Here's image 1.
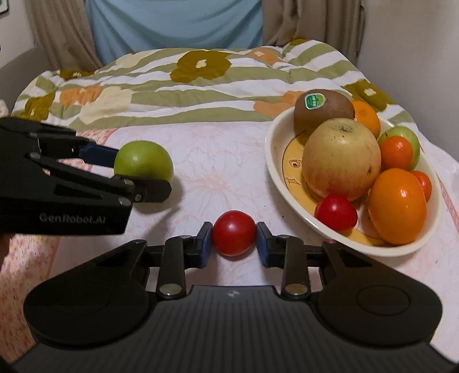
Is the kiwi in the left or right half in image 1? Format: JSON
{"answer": "right"}

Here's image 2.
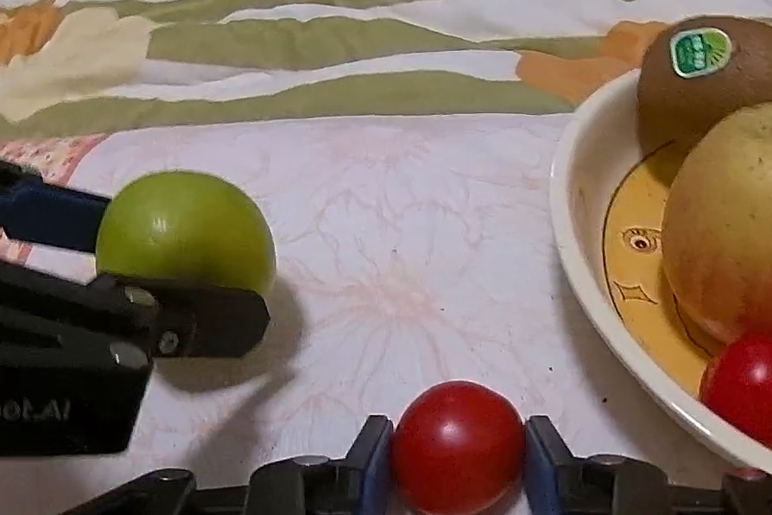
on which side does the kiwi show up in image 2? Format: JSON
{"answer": "right"}

